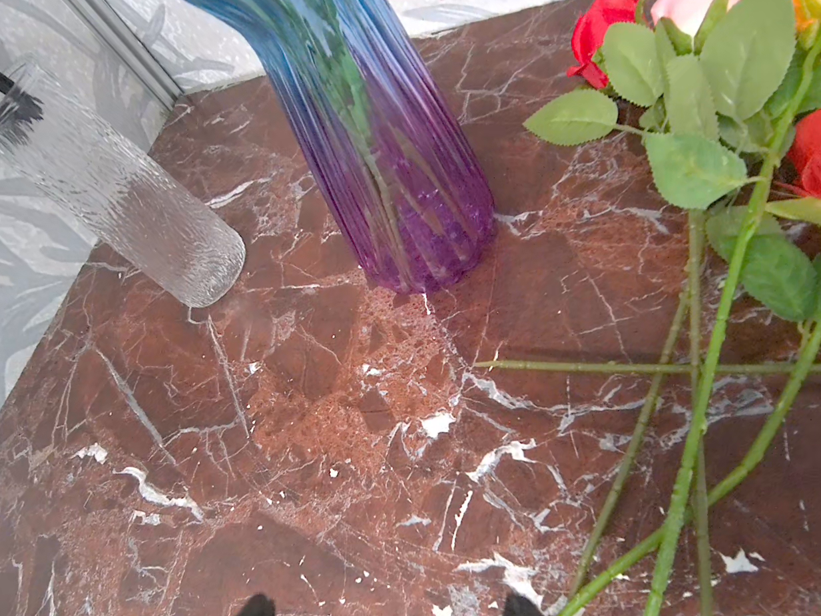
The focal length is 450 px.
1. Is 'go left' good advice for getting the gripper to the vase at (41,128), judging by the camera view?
yes
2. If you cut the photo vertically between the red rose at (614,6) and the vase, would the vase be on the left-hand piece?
yes
